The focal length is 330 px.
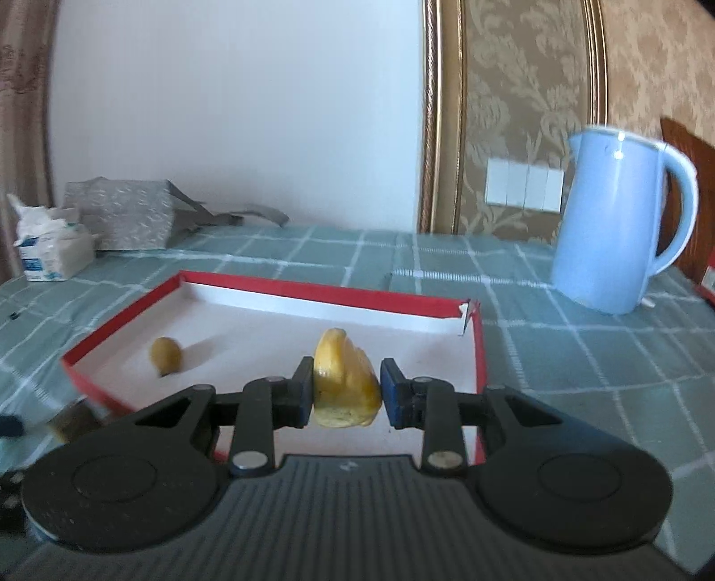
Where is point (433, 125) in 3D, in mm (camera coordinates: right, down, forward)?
(161, -295, 561)

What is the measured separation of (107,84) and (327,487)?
1.139m

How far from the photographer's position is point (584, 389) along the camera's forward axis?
22.6cm

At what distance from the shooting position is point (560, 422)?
63 millimetres

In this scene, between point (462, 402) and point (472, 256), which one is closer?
point (462, 402)

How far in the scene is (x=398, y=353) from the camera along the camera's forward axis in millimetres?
277

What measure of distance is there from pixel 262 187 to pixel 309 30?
39.7 centimetres

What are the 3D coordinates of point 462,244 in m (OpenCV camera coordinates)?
(0.198, -0.066, 0.548)

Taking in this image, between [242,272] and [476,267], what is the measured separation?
0.327 meters

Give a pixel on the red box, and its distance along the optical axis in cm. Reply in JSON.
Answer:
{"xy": [276, 286], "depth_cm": 33.2}

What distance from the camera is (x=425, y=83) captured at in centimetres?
52.9

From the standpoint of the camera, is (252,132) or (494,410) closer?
(494,410)

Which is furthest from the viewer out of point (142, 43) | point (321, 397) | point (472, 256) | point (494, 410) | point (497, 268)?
point (142, 43)

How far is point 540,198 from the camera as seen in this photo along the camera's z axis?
59.2 centimetres

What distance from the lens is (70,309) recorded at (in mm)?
325

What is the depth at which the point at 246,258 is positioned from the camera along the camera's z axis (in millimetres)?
465

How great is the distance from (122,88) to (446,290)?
0.999m

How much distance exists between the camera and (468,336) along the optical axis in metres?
0.283
